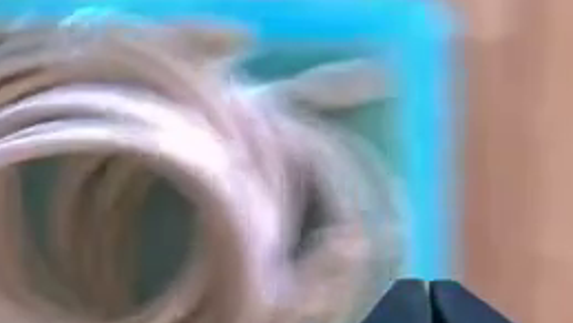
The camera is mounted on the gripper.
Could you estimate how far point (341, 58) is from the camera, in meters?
Around 0.330 meters.
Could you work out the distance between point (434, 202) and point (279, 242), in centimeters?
Around 8.9 centimeters.
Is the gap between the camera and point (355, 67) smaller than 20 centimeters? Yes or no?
No.
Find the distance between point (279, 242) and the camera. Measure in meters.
Around 0.276 meters.
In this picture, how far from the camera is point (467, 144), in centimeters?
Around 32.7 centimeters.
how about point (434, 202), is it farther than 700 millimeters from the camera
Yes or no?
No.
